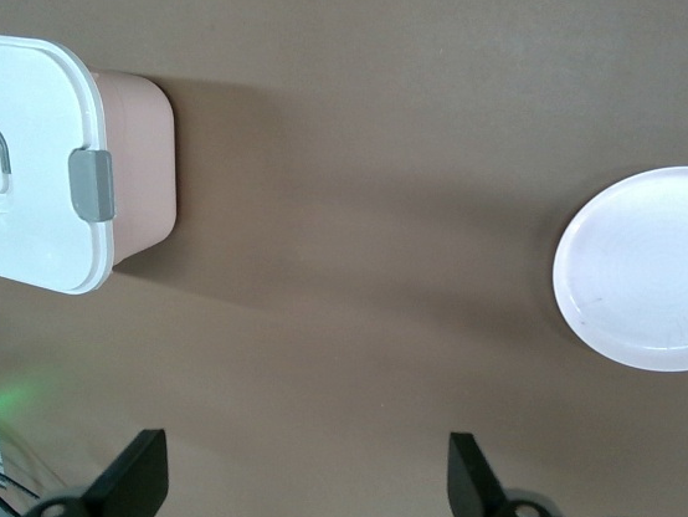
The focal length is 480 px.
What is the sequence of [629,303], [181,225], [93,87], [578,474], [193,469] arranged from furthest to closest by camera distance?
[193,469]
[181,225]
[578,474]
[629,303]
[93,87]

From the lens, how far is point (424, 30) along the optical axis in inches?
17.54

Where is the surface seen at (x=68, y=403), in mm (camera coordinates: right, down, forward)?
(-449, 236, 773)

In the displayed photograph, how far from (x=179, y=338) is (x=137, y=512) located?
0.55 m

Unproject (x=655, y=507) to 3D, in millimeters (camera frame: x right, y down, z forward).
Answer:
(320, 256, 484)

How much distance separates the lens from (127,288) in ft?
2.16

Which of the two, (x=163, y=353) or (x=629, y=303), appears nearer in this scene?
(x=629, y=303)

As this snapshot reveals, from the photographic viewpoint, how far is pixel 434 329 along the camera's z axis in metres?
0.52

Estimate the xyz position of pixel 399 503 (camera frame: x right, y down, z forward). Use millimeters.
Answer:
(69, 309, 596)

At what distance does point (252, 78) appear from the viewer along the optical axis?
516 millimetres

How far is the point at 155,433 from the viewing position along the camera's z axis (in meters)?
0.14

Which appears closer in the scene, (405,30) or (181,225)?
(405,30)

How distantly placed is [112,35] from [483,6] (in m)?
0.42

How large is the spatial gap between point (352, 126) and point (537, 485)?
0.44m

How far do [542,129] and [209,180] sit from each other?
364 millimetres

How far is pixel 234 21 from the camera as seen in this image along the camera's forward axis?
507 mm

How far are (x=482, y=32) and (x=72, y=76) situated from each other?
353 mm

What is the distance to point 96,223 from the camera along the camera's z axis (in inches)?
17.59

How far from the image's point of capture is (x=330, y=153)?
50.7 centimetres

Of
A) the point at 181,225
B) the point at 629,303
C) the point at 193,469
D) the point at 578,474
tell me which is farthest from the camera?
the point at 193,469

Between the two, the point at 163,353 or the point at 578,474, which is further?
the point at 163,353

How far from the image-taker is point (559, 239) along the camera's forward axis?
0.45 metres

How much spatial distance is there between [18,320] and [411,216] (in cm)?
66.3
